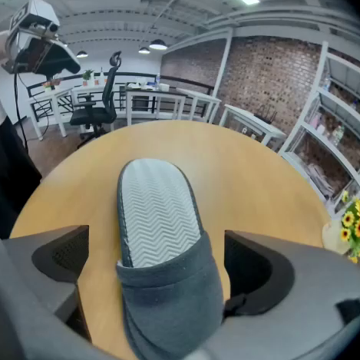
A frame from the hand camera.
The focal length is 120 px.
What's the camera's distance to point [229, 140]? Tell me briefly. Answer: Around 19.0 inches.
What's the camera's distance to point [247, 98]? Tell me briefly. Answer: Around 79.4 inches.
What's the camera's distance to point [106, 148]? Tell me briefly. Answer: Around 10.6 inches.
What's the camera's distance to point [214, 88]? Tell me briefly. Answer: Around 98.6 inches.
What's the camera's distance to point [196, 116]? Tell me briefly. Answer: Around 119.5 inches.
